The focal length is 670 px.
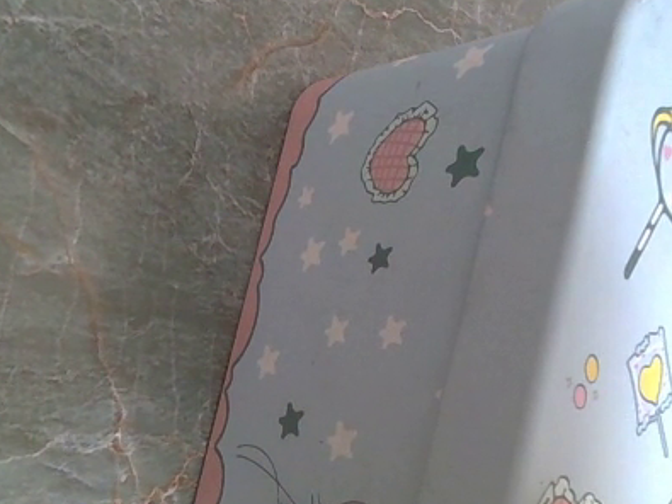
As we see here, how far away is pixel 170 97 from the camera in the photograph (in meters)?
0.130

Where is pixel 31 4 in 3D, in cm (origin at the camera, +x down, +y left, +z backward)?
(-4.2, 5.2, -11.3)

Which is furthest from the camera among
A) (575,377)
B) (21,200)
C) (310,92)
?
(310,92)

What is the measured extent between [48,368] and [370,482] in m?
0.061

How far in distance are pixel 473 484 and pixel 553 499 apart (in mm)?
11

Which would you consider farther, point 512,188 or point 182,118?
point 182,118

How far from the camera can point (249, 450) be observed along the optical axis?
0.125 m

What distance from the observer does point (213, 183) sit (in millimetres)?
137

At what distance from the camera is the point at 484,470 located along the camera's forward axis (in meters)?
0.086

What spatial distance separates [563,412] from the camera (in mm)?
87

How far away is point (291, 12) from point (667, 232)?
0.089m

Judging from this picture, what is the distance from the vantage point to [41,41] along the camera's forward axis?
0.375ft

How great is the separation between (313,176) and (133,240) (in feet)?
0.123

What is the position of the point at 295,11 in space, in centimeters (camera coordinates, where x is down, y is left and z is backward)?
(-5.2, 0.9, -14.9)

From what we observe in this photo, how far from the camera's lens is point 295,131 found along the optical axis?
0.477 feet

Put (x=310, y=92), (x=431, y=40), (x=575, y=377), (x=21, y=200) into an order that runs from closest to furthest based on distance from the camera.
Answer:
(x=575, y=377)
(x=21, y=200)
(x=310, y=92)
(x=431, y=40)

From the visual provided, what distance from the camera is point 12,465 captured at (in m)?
0.112

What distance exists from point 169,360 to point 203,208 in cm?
3.1

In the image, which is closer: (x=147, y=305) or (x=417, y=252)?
(x=417, y=252)

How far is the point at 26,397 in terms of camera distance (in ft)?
0.372

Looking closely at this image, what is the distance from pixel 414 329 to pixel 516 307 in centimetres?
1.8

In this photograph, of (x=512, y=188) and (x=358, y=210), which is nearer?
(x=512, y=188)

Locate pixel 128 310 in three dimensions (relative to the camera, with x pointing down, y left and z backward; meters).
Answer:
(0.011, 0.040, -0.126)
